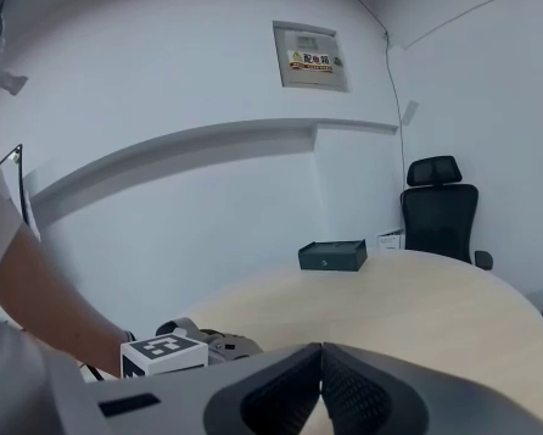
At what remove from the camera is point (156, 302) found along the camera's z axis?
3.233ft

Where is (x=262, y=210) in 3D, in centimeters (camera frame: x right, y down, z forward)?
(-5.4, -4.3, 111.0)

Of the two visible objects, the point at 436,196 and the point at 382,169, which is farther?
the point at 382,169

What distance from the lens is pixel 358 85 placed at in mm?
1051

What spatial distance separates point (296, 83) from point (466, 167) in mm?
1131

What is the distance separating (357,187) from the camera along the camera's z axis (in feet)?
3.66

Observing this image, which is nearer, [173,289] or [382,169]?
[173,289]

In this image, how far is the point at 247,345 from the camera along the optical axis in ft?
0.67

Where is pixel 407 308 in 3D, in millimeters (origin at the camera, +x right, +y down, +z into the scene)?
(286, 191, 289)

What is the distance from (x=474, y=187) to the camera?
0.67 metres

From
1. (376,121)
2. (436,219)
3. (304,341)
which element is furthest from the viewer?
(376,121)

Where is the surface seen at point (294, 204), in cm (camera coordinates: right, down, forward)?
(13.6, -8.5, 114.8)

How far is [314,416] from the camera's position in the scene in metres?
0.15

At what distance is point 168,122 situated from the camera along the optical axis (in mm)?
876

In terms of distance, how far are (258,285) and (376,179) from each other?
1.04 meters

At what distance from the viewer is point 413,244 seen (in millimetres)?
972

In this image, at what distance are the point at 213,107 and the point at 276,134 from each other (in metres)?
0.39

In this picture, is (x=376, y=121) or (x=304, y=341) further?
(x=376, y=121)

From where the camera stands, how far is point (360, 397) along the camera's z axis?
0.05 m

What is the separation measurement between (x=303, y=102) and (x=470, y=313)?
46.29 inches

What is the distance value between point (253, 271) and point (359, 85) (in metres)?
1.40

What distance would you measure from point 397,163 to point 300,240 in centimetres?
92.2

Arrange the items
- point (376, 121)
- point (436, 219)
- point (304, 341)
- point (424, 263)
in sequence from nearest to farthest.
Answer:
point (304, 341) → point (424, 263) → point (436, 219) → point (376, 121)
